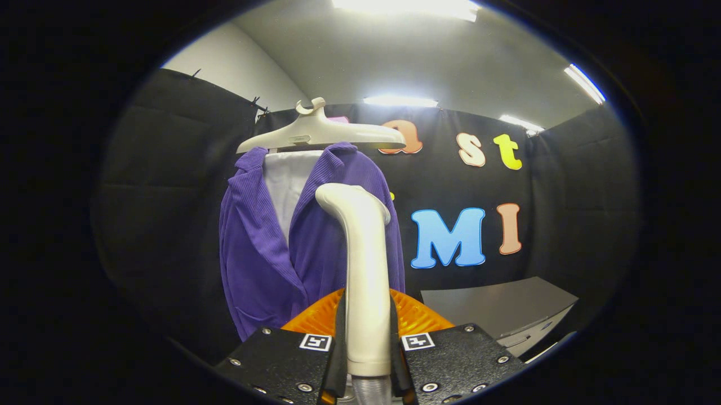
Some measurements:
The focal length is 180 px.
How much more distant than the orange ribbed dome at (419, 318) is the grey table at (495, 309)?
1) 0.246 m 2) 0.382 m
1
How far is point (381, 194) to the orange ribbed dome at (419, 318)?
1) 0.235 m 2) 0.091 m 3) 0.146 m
1
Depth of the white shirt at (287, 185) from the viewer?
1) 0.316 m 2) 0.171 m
1
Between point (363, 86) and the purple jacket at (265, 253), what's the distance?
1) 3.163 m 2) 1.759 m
1
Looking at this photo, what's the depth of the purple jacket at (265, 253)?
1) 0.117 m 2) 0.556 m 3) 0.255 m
3
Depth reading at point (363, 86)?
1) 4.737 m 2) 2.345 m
2
